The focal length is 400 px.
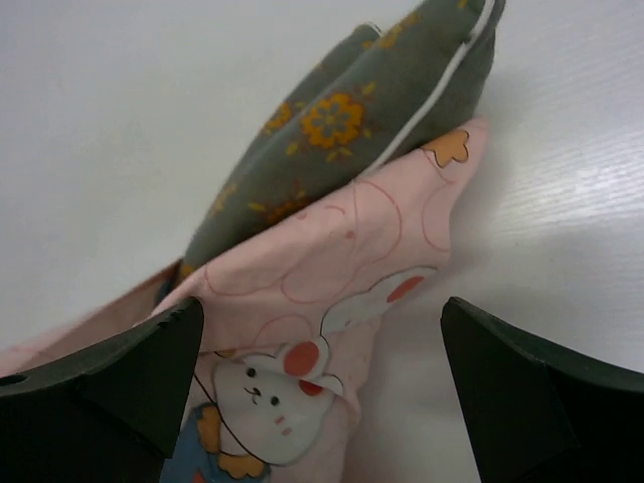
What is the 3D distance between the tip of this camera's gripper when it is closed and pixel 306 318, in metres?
0.026

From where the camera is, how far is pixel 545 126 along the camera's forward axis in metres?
0.224

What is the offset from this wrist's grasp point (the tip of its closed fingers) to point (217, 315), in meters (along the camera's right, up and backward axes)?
(-0.042, -0.005, -0.009)

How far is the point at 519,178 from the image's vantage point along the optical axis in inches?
9.13

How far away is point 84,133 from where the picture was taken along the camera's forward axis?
0.474 m

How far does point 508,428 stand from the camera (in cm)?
9.5

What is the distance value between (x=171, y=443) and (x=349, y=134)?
123mm

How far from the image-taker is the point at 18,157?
0.570 meters

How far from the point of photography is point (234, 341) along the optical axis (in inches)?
6.62

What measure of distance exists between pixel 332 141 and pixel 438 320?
15.5 centimetres

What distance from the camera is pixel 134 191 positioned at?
424mm

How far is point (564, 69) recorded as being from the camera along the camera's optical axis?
218 millimetres

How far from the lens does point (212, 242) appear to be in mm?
175

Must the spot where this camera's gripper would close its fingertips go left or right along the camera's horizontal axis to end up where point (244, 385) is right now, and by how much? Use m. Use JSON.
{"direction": "left", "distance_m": 0.037}

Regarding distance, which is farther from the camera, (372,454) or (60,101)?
(60,101)

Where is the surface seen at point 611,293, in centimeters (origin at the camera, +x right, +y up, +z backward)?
(15.3, -2.6, -21.1)

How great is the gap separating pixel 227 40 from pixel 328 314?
0.929 feet

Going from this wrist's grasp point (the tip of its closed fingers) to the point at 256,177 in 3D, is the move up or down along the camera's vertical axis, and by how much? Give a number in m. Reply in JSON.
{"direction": "up", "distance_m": 0.051}

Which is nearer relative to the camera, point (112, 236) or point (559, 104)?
point (559, 104)

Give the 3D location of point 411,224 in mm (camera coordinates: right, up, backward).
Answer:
(34, 8, -159)

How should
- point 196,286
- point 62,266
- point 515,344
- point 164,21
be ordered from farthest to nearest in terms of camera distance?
point 62,266 → point 164,21 → point 196,286 → point 515,344

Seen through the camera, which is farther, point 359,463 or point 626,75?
point 359,463

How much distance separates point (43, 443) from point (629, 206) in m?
0.255

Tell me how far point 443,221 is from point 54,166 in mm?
544

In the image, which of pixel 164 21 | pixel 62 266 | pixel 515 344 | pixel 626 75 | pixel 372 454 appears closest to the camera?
pixel 515 344

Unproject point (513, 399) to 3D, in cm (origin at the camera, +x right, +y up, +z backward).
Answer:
(4.4, -3.7, -9.3)

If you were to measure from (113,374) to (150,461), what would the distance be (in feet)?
0.109
